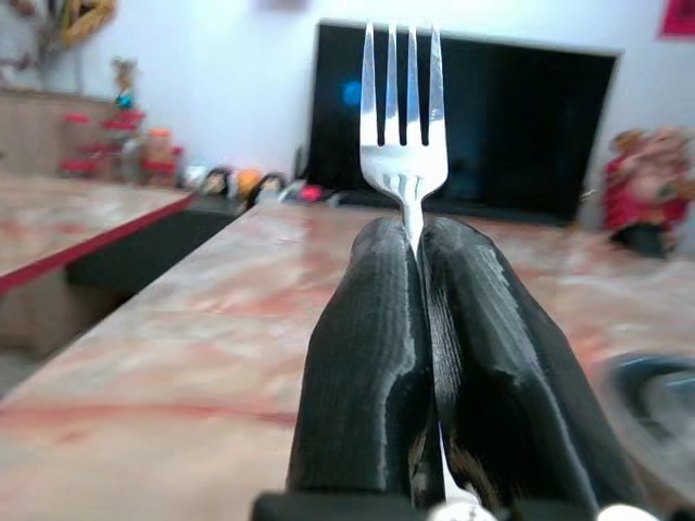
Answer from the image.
> Find a silver four-tined fork. Give the pixel, then the depth in centimetres.
[404, 165], 11.7 cm
> Estimate the real-world distance between pixel [274, 350] and pixel [619, 343]. Report lengths in centimetres. Number only.
33.6
> Report the depth difference of pixel [198, 338] with respect to pixel [244, 446]. Report lengths in centimetres. Number only.
11.4
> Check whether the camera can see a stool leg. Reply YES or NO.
NO
